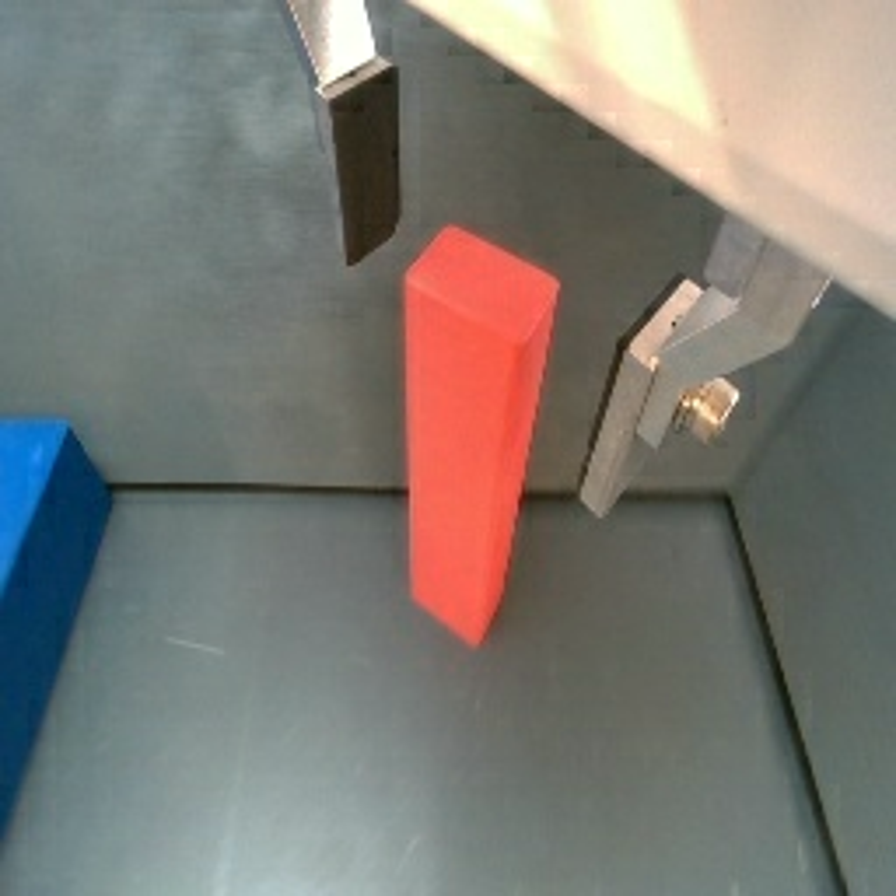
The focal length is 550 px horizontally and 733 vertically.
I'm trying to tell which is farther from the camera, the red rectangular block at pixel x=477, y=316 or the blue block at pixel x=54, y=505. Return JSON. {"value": "blue block"}
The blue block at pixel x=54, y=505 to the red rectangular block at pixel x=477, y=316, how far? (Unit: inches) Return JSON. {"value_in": 9}
